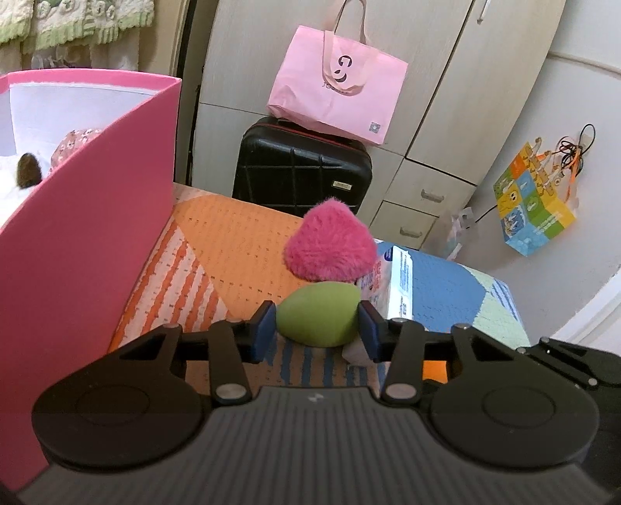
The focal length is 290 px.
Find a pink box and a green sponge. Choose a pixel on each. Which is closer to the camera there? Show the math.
Pink box: at (89, 218), depth ≈ 9.1 cm
Green sponge: at (318, 314), depth ≈ 15.1 cm
Compare the depths: 9.1 < 15.1
Closer: pink box
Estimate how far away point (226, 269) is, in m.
0.198
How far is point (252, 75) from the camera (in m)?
0.745
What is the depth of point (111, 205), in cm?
10.9
